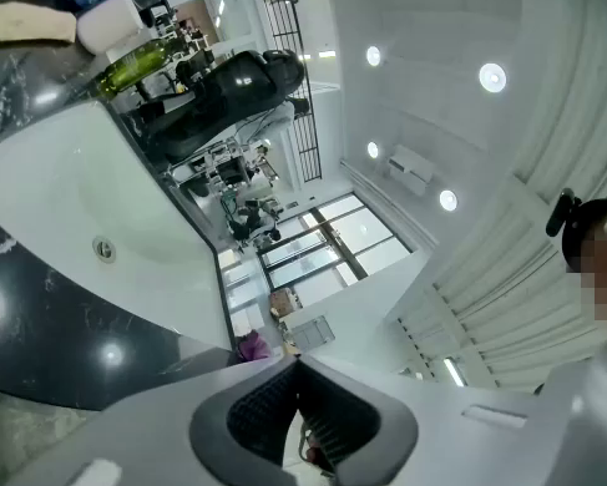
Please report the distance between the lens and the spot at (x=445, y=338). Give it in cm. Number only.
241

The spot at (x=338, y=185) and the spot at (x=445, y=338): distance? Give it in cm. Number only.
559

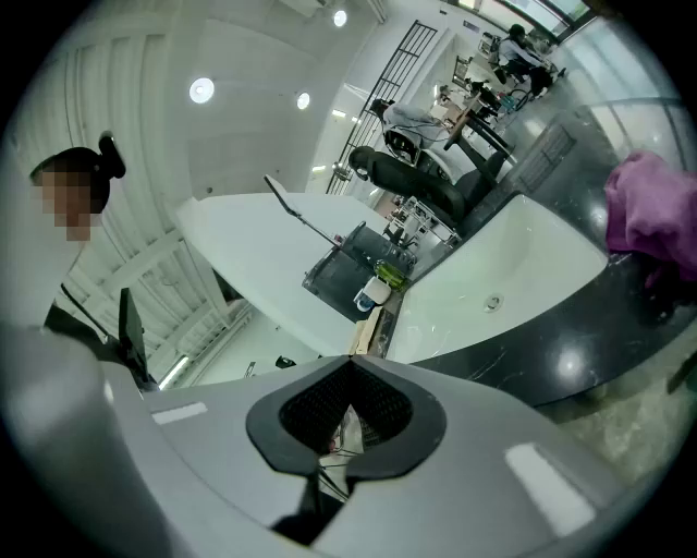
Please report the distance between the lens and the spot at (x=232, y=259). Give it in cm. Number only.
112

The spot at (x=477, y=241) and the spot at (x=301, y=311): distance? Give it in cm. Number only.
104

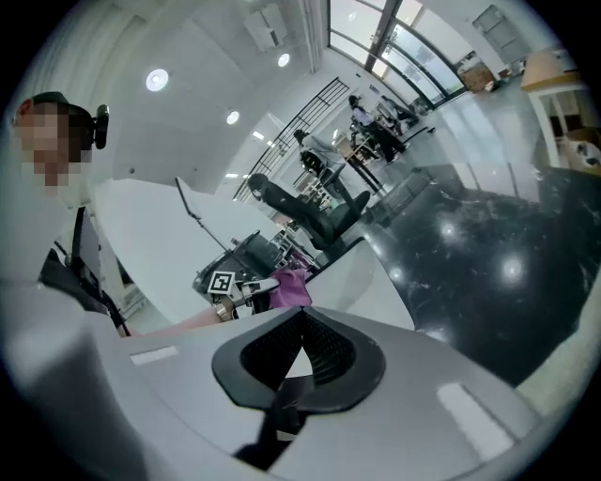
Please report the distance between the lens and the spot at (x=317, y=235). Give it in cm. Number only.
107

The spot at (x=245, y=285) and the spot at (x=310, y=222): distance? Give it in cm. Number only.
78

